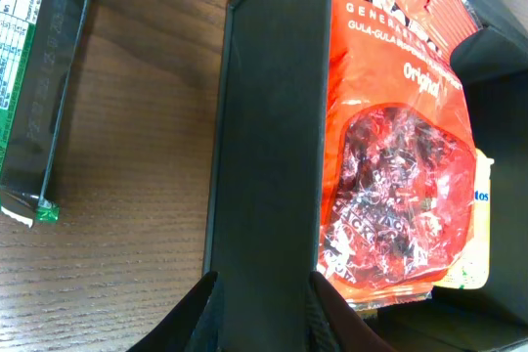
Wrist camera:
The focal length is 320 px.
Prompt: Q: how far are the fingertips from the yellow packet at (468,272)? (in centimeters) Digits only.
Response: 16.6

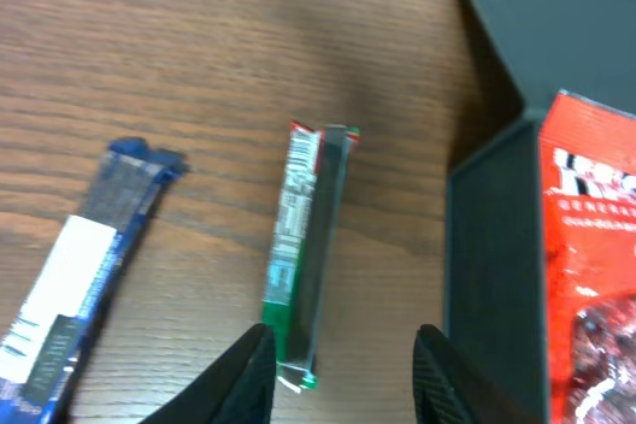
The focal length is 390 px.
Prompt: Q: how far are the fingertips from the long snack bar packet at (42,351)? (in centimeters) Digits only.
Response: 14.6

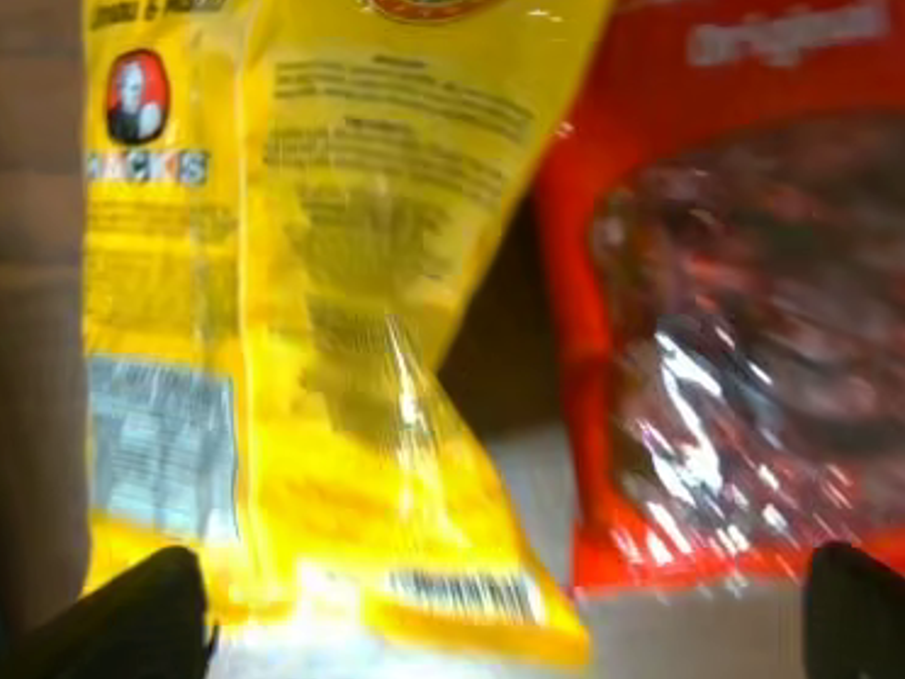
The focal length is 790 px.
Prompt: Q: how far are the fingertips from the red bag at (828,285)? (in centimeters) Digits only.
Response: 8.2

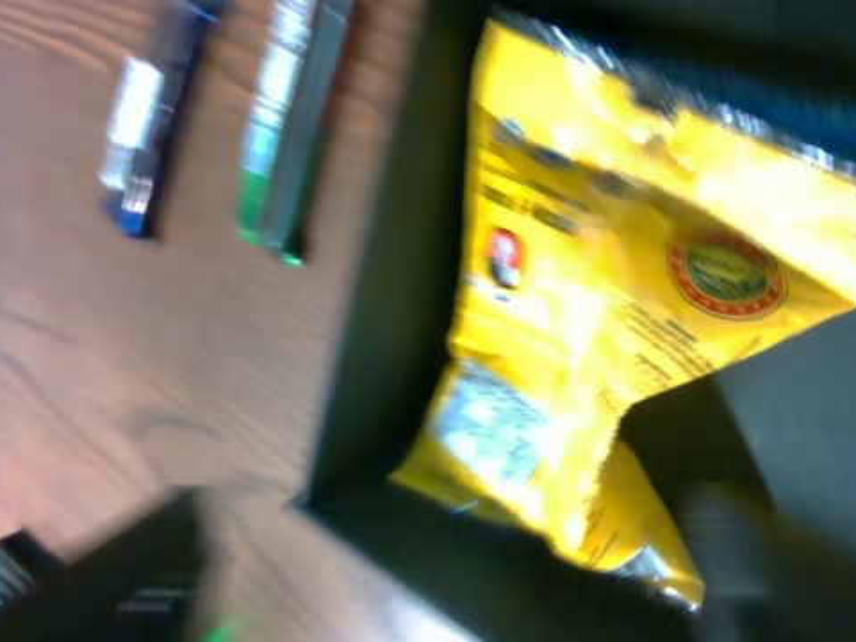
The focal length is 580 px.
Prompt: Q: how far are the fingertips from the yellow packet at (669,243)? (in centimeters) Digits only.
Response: 9.3

